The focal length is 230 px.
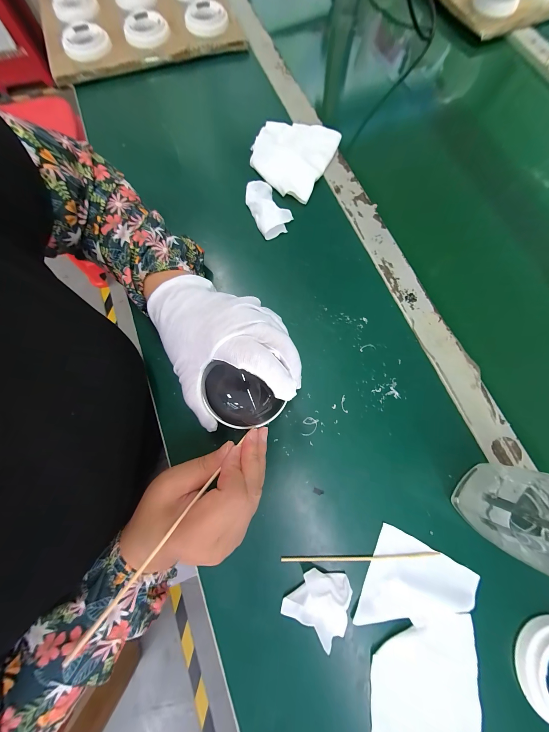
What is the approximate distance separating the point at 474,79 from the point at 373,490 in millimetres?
886

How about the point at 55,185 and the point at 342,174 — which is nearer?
the point at 55,185

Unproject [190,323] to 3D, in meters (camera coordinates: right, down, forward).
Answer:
(-0.066, -0.033, 0.180)

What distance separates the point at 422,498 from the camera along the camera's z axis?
0.227m

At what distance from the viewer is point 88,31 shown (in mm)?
377

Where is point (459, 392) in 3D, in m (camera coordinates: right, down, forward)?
(0.204, 0.029, 0.253)

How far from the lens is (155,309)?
0.203m

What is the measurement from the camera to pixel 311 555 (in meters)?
0.214

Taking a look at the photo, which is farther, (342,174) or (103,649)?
(342,174)

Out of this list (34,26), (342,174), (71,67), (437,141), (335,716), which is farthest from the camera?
(34,26)

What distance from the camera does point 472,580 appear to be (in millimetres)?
209

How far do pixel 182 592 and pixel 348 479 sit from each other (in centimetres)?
104.3

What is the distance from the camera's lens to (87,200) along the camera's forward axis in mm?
212

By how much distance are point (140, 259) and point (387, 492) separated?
317 mm

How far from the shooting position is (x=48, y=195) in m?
0.187

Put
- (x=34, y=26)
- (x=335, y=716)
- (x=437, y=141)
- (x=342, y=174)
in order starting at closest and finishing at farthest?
(x=335, y=716)
(x=342, y=174)
(x=437, y=141)
(x=34, y=26)

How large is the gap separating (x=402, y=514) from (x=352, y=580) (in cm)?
7.5

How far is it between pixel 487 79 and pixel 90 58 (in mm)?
784

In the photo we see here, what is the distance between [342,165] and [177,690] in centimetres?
150.8

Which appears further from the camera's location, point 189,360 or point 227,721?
point 227,721

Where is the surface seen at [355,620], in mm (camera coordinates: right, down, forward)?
(71, 222, 201)

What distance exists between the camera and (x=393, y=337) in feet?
0.880

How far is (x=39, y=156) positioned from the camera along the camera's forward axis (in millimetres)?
181
